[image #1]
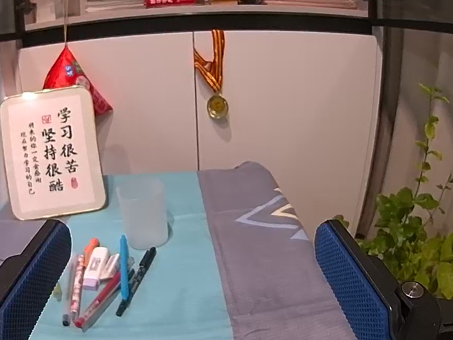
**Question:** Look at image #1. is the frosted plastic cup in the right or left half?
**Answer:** Left

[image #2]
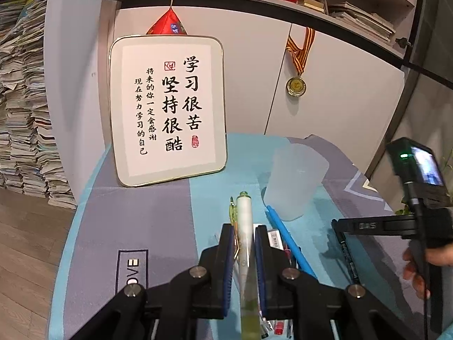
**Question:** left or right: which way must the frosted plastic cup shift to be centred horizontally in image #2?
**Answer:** Left

